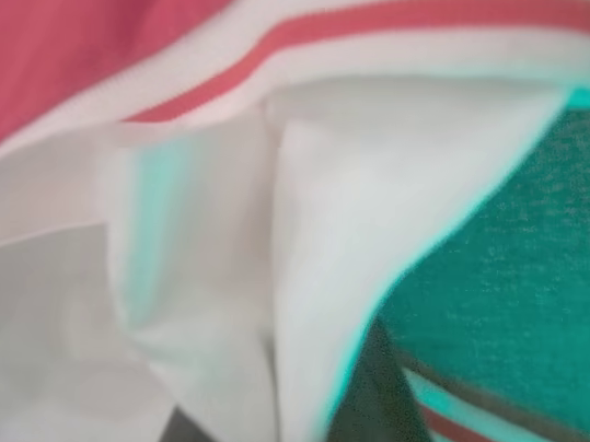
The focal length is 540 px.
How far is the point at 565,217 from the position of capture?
0.089 metres

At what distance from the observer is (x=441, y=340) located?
0.098 m

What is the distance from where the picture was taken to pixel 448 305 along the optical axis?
0.097 metres

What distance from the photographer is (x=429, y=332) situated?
0.099 metres

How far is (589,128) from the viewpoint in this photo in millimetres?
85

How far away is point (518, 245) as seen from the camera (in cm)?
9.2

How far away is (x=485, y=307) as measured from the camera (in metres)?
0.095
